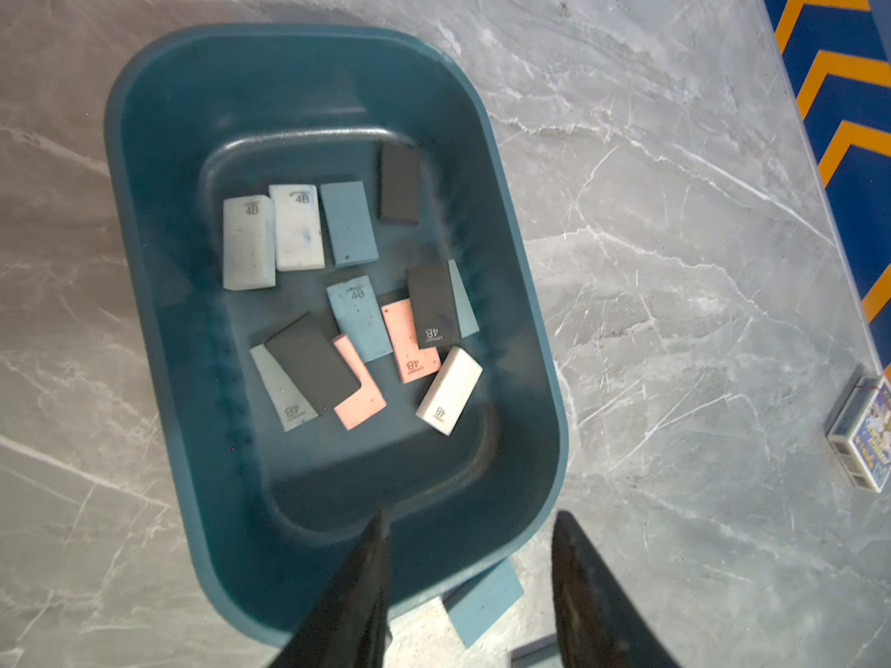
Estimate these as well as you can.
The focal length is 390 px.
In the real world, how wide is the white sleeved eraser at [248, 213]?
That'd be about 2.6 centimeters.

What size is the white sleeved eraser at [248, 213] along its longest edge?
4.5 centimeters or so.

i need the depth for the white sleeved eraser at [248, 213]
It's about 20.5 centimeters away.

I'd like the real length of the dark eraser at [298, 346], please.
Best guess, 4.4 centimeters.

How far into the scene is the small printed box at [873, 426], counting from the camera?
Around 37.0 centimeters.

